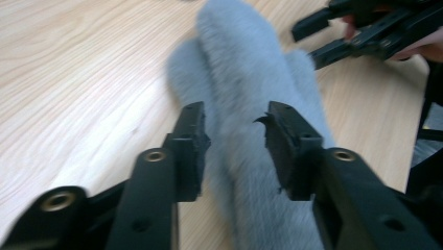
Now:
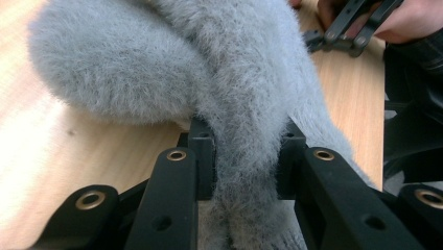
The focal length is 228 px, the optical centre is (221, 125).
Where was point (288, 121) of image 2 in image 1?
moved
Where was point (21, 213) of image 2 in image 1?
[106, 173]
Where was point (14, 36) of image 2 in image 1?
[113, 66]
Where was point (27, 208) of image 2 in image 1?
[109, 171]
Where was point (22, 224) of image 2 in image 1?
[106, 180]
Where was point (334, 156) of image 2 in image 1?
on the gripper
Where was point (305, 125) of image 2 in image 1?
hidden
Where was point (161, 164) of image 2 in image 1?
on the gripper
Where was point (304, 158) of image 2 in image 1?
on the gripper
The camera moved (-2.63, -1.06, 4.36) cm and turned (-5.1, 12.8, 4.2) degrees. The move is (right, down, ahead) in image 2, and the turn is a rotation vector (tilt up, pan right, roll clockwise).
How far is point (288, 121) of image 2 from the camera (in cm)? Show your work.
In image 1: it moved, so can't triangulate
Depth by eye ≈ 9.3 cm
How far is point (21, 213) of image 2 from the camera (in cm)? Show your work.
In image 1: (106, 173)
Lens distortion: small
Without the rotation = (106, 173) rotated by (5.1, -12.8, -4.2) degrees = (40, 169)
Parallax in y = 169 - 213 = -44 px
Pixels from centre = 169 - 125 = 44 px
Depth = (focal length × move down - pixels from centre × move ahead) / parallax = (228 × (-1.06) - 44 × 4.36) / (-44) = (-241.68 - 191.84) / (-44) = -433.52 / (-44) = 9.9 cm
